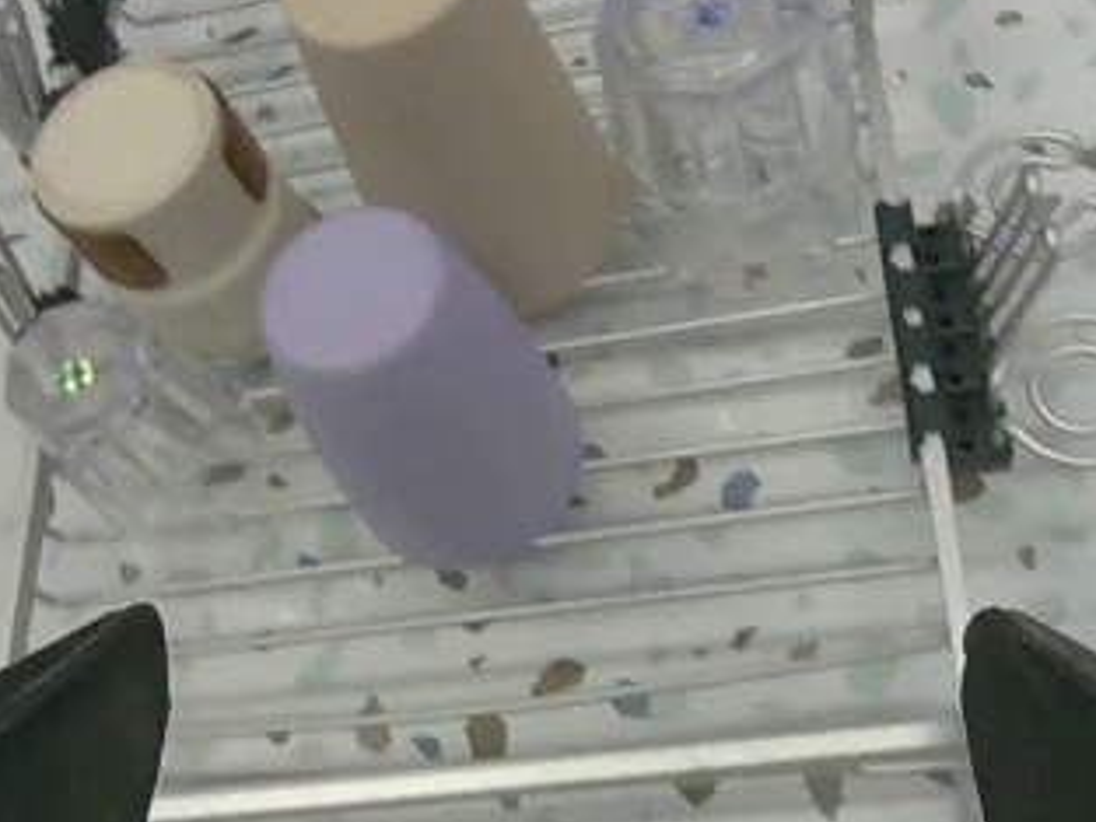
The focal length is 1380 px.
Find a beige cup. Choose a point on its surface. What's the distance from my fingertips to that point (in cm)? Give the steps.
Where the fingertips would meet: pixel (561, 645), depth ≈ 14.9 cm
Beige cup: pixel (456, 110), depth ≈ 38.9 cm
Forward = object depth - fingertip depth = 38.9 - 14.9 = 24.0 cm
Right of the fingertips ≈ -3.2 cm
Down from the fingertips ≈ -12.2 cm
Distance = √(forward² + right² + down²) = √(24.0² + (-3.2)² + (-12.2)²) = 27.1 cm
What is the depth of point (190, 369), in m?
0.437
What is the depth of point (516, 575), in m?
0.481
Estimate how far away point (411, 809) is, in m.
0.456
